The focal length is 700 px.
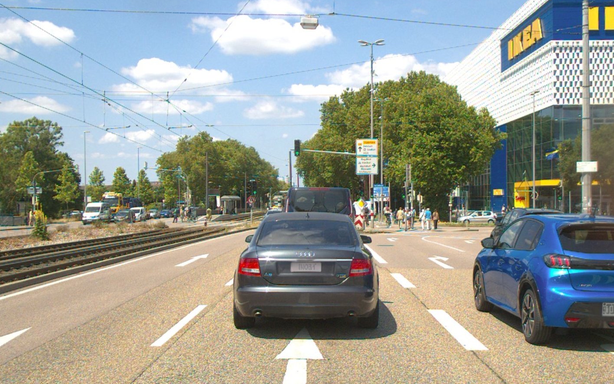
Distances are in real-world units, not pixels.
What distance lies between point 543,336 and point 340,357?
216cm

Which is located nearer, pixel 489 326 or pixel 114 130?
pixel 489 326

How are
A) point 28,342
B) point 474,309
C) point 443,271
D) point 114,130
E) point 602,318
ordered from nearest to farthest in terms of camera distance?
point 602,318 < point 28,342 < point 474,309 < point 443,271 < point 114,130

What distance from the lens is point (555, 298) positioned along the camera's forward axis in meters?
7.33

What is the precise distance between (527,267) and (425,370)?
7.49 ft

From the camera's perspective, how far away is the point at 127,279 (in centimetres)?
1482

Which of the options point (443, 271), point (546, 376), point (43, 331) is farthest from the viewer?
point (443, 271)

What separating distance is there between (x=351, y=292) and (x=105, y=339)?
2927 mm

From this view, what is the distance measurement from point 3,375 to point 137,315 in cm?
356

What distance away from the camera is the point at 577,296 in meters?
6.99

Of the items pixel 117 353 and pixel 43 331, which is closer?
pixel 117 353

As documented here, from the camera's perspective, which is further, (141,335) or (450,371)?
(141,335)

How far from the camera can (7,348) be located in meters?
7.65

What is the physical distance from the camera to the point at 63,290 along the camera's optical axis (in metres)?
12.9

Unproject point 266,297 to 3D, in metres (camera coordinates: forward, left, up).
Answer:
(8.03, 0.46, -1.15)

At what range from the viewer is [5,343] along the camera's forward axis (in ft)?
26.3

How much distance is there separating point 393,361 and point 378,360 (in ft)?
0.69

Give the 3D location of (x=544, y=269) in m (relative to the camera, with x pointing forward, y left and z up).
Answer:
(7.57, -2.60, -0.81)

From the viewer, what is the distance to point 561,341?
724 cm

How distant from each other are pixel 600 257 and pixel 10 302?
894 centimetres

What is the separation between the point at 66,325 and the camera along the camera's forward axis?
30.0ft

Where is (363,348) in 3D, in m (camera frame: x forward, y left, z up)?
(7.65, -0.62, -1.63)

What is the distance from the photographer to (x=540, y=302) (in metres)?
7.81
